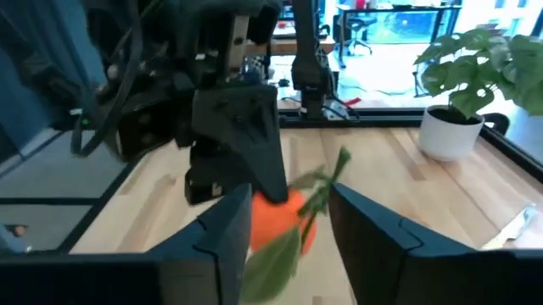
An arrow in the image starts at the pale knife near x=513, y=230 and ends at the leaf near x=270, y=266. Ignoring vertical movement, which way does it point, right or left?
left
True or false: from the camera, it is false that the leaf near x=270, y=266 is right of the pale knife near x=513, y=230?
true
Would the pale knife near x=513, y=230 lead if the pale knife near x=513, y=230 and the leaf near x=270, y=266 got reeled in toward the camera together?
no
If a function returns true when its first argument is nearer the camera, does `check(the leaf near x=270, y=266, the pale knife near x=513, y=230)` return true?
yes
